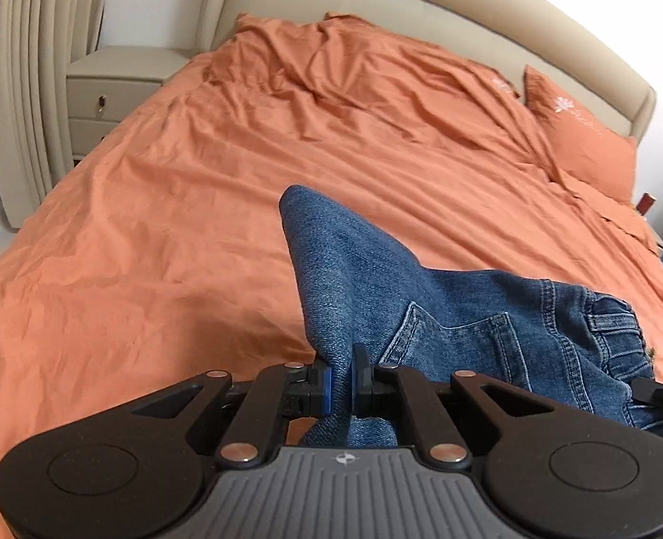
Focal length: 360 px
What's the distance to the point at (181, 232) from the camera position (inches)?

Maybe 14.1 in.

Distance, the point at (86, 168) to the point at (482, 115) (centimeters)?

~90.5 cm

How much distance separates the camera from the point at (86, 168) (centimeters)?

Depth: 38.9 cm.

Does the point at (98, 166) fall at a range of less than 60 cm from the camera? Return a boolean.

True

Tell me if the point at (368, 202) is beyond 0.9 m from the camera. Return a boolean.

False

